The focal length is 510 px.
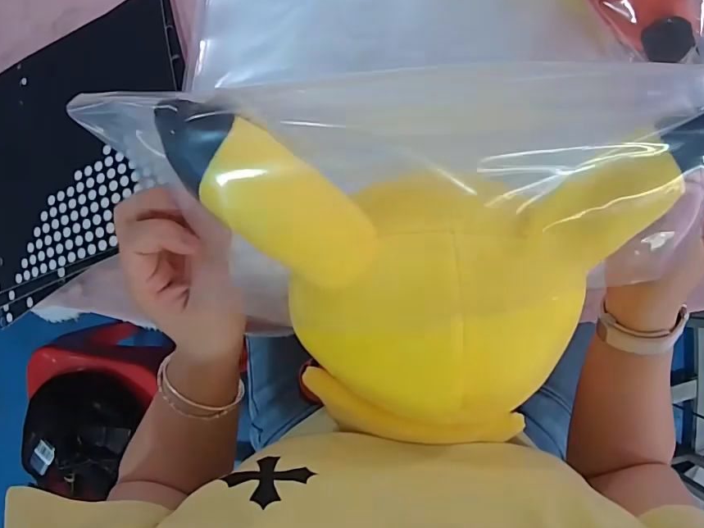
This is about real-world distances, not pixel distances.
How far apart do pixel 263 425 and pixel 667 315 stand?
45.4 cm

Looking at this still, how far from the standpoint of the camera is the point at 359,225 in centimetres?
22.8

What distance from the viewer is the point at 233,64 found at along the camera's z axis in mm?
442

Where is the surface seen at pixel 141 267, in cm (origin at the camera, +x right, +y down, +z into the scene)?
(-11.3, 0.6, 25.5)

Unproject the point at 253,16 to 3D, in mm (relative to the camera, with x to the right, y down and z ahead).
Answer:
(-103, -240, 451)

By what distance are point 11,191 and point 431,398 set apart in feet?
1.572

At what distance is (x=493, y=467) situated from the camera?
0.955ft

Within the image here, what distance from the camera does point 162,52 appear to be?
444mm

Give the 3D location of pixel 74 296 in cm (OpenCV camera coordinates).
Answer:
(-28.3, 4.4, 46.0)

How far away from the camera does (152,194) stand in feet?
0.862

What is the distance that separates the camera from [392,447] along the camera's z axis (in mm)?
311

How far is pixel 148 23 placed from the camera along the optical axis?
0.452 meters

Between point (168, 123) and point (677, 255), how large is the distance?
0.269 m

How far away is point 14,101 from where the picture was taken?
462 millimetres

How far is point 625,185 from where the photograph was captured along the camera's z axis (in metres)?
0.182
